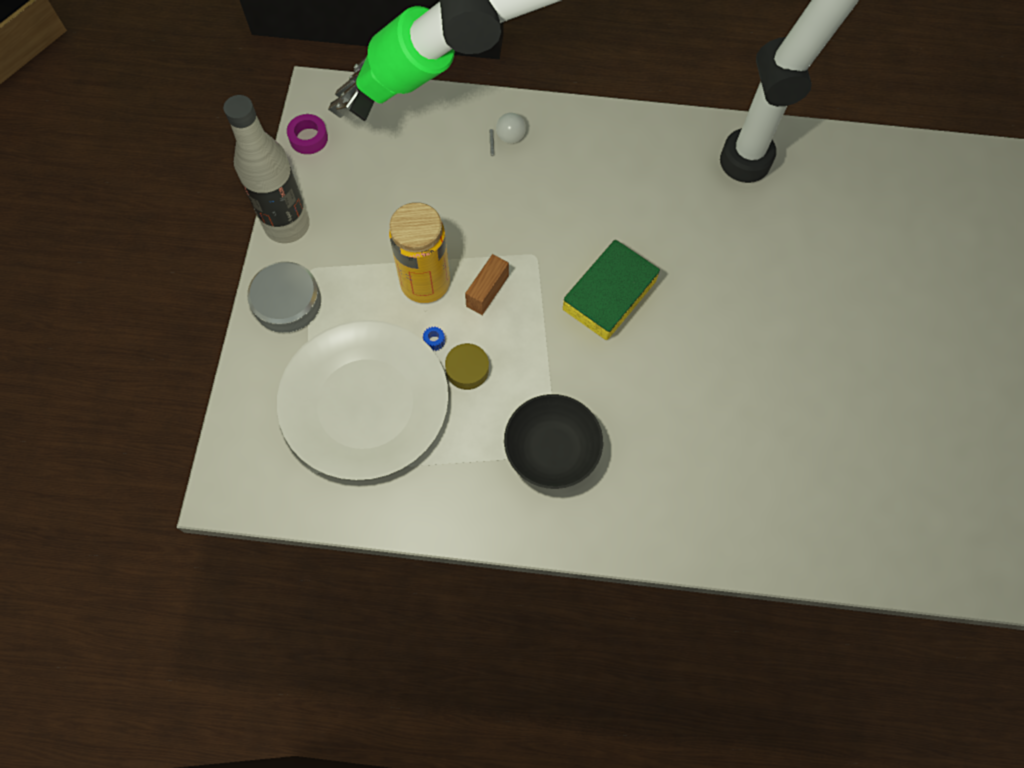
Determine whether the gear near [434, 333] is located at a distance greater than 200 centimetres from the camera. Yes or no?
No.
How far from the camera would you say the bottle near [266, 175] is? Use a full sentence.
The camera is separated from the bottle near [266, 175] by 101.5 centimetres.
Less than 200 centimetres between the lens and the surface at [597, 260]? Yes or no?
Yes.
what is distance of the can near [284, 297] to the camera
Use a full sentence.
From the viewpoint of this photo, the can near [284, 297] is 107.8 centimetres away.
Checking: how far is the surface at [461, 753] from my camera right now? Use a full sentence.
The surface at [461, 753] sits 177.7 centimetres from the camera.
which one is more distant the surface at [1001, 703] or the cylinder near [467, 366]
Use a full sentence.
Between the cylinder near [467, 366] and the surface at [1001, 703], the one that lies farther from the camera is the surface at [1001, 703].
Has the surface at [22, 85] got more than 500 centimetres of space between it and the camera? Yes or no?
No.
I want to know how far the surface at [272, 227] is from the camera. Use a full sentence.
The range from the camera to the surface at [272, 227] is 111.2 centimetres.
